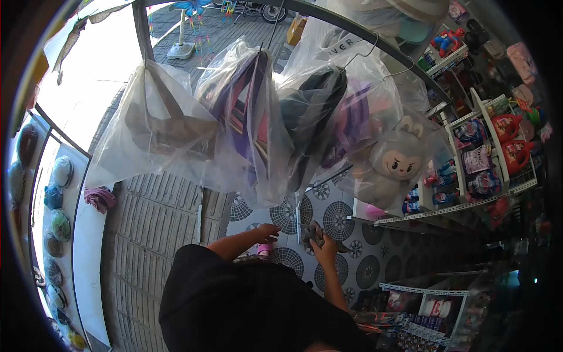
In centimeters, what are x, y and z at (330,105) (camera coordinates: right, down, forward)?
(11.2, -17.9, 40.0)

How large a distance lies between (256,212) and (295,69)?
40.69 inches

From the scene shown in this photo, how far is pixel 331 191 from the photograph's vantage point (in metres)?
1.623

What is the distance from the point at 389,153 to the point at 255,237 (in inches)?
18.87

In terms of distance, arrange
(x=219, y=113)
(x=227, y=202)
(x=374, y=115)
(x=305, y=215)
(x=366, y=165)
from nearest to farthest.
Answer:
(x=374, y=115) < (x=219, y=113) < (x=366, y=165) < (x=227, y=202) < (x=305, y=215)

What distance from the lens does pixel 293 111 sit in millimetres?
437

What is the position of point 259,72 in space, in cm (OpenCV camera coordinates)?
(-4.5, -19.1, 28.0)

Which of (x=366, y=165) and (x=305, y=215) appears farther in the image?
(x=305, y=215)

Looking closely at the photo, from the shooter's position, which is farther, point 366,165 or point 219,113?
point 366,165

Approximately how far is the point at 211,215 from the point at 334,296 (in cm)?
107.5

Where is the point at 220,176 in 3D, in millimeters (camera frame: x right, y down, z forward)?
(-254, -9, 680)

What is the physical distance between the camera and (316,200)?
1.564 m

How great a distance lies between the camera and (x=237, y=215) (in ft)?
4.276

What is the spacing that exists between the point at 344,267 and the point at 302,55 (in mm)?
1653

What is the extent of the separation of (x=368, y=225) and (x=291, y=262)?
0.920 metres

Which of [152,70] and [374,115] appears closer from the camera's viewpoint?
[152,70]

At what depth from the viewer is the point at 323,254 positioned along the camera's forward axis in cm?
53.3

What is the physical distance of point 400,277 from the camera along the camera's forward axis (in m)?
1.648

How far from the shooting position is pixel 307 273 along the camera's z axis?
136.3 centimetres

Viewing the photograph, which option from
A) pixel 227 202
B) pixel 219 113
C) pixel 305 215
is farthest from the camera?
pixel 305 215

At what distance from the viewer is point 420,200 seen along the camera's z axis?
97.3 cm

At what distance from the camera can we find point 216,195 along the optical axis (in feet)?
4.244

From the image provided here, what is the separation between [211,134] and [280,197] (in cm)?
26.9
